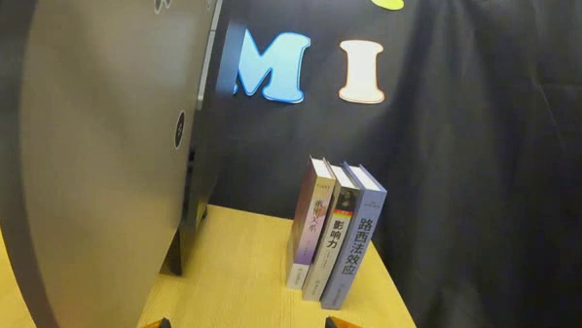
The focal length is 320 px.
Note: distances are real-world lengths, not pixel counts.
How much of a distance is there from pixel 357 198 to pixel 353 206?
0.017 m

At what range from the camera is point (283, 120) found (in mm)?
981

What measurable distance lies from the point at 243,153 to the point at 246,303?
0.589 m

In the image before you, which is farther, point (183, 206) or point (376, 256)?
point (376, 256)

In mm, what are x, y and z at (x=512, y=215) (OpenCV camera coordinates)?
(609, 140, 673)

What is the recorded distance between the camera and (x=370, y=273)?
0.624 m

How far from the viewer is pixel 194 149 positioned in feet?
1.316

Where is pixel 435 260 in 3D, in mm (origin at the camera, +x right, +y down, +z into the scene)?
(445, 314, 822)

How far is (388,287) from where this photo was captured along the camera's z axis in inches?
22.86

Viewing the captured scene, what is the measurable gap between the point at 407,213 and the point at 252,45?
2.619 ft

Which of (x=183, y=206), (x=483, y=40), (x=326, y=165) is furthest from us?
(x=483, y=40)

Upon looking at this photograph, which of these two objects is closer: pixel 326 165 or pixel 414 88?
pixel 326 165

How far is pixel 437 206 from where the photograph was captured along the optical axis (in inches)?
34.27

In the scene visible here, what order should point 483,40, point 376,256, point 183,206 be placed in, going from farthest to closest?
point 483,40, point 376,256, point 183,206

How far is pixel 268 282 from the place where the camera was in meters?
0.514

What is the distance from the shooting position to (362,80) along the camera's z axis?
1.041m

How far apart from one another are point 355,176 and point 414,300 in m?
0.632

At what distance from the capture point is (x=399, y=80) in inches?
41.90

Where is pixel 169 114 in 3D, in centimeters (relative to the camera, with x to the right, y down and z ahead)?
(-10.9, -5.3, 26.5)

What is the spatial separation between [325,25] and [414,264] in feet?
3.163

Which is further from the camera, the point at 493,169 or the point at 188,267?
the point at 493,169

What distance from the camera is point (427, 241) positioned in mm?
861

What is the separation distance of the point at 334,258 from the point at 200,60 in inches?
15.02
